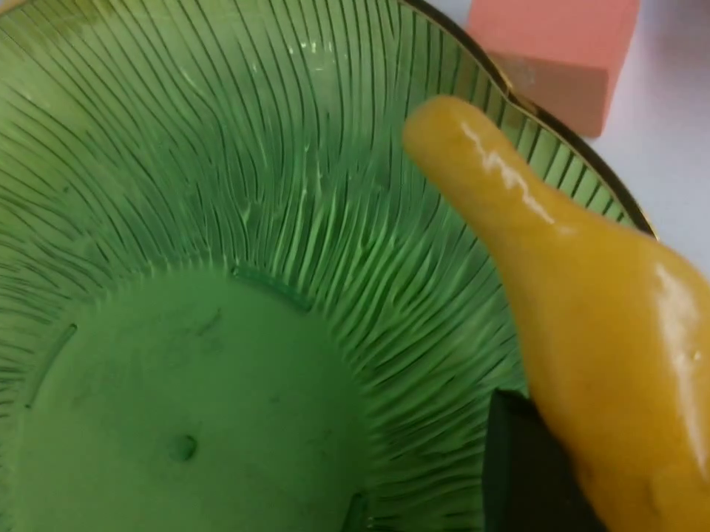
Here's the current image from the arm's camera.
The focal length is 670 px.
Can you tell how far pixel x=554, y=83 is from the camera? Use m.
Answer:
0.158 m.
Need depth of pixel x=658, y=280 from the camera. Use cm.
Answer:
8.8 cm.
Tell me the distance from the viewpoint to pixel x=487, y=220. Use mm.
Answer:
98 mm.
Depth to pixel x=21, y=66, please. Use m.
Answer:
0.192 m.
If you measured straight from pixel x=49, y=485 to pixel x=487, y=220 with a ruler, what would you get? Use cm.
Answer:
15.6 cm.
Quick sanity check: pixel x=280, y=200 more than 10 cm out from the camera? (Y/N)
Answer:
Y.
